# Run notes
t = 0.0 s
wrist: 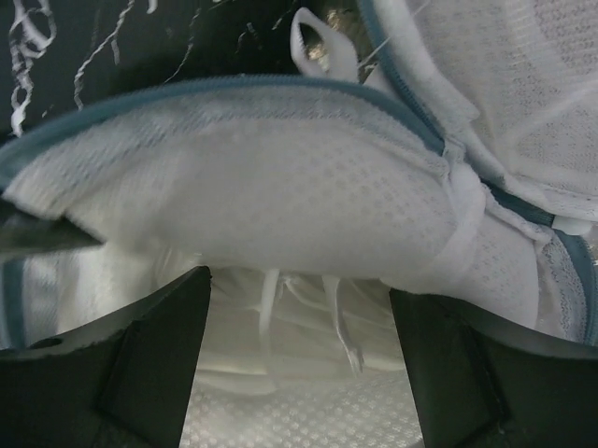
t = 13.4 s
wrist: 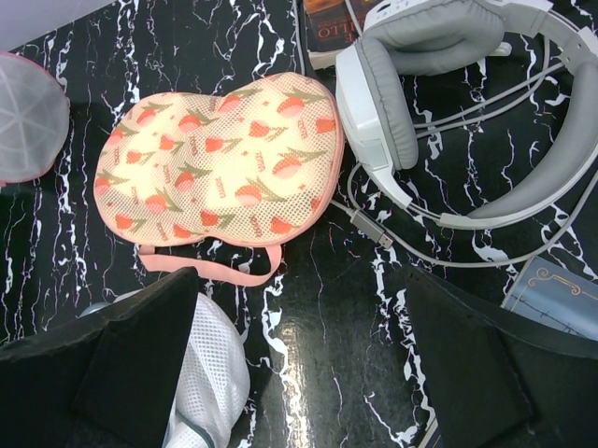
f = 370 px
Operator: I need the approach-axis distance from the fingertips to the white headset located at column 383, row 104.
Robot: 17.2 centimetres or so.
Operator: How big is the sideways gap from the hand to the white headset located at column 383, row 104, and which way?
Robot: That's 6.4 centimetres to the right.
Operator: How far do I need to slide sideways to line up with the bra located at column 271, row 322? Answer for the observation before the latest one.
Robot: It's 1.0 centimetres to the left.
